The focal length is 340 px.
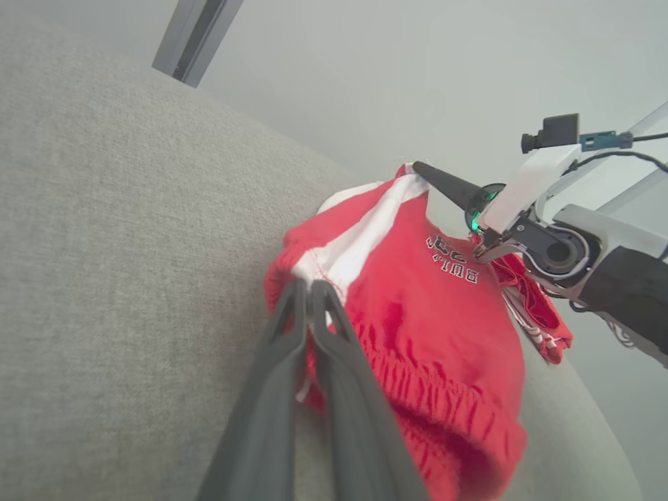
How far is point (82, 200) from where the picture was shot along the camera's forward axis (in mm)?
125

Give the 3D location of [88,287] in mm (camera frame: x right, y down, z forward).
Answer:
(-80, 12, 107)

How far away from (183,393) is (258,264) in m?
0.072

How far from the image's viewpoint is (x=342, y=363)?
2.86 inches

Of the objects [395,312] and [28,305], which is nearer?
[28,305]

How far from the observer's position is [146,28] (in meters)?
0.408

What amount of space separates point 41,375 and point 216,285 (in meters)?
0.066

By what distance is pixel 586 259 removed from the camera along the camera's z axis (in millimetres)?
277

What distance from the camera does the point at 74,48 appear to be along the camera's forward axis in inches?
7.32

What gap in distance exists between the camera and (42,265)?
0.332ft

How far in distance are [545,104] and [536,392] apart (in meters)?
0.645

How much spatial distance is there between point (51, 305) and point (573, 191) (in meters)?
1.194

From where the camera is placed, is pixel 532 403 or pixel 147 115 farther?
pixel 532 403

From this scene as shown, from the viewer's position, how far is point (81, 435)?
8.4 centimetres

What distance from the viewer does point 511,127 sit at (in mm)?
754

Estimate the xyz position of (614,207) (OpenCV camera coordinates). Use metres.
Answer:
(0.760, -0.118, 0.951)

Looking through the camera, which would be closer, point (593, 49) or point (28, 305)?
point (28, 305)
